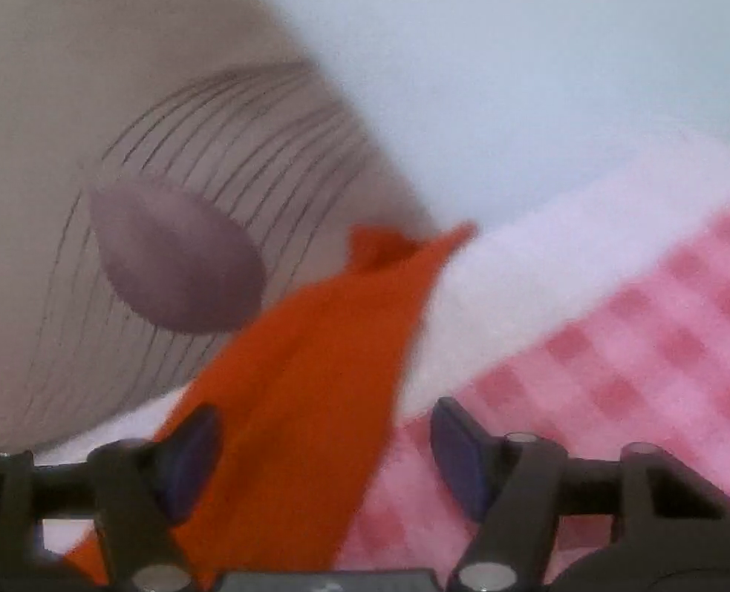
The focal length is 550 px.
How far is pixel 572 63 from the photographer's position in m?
0.197

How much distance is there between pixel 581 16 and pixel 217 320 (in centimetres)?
18.5

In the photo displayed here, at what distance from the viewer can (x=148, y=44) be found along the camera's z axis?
0.146 m

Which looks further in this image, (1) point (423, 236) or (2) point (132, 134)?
(1) point (423, 236)

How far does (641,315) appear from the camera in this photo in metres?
0.172

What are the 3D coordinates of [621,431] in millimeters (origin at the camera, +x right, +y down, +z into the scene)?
(74, 39, 144)

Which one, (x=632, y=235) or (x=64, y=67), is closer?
(x=64, y=67)

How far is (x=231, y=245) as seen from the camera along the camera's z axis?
0.623 feet

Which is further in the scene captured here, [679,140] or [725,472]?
[679,140]

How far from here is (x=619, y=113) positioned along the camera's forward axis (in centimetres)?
21.3

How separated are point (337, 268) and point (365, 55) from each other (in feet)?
0.259

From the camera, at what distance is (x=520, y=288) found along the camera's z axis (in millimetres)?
207

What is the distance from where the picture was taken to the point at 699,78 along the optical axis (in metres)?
0.213

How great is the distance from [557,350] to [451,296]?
53 mm

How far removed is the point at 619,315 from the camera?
177 mm

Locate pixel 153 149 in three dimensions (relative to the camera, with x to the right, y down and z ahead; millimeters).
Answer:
(-67, -47, 163)

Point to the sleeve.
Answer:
(325, 369)

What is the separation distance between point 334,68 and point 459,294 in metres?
0.098
